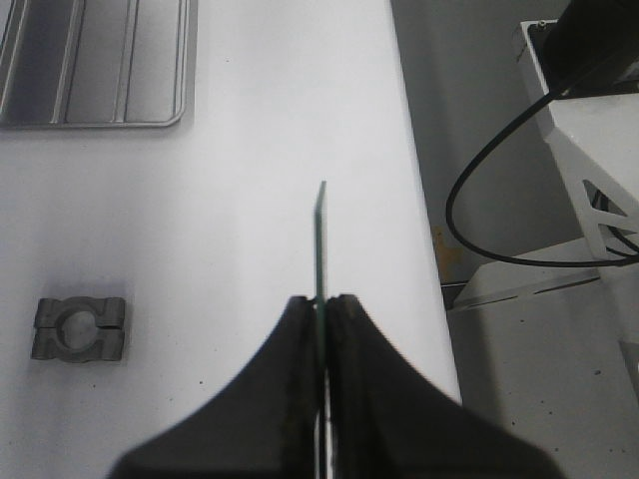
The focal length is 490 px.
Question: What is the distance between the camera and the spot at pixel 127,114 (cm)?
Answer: 38.0 cm

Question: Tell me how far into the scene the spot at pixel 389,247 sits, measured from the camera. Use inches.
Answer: 13.9 in

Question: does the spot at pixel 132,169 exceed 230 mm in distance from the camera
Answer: yes

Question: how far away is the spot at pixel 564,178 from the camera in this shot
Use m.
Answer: 0.424 m

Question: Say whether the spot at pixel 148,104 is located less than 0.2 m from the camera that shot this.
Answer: no

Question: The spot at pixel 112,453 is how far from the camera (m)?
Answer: 0.293 m

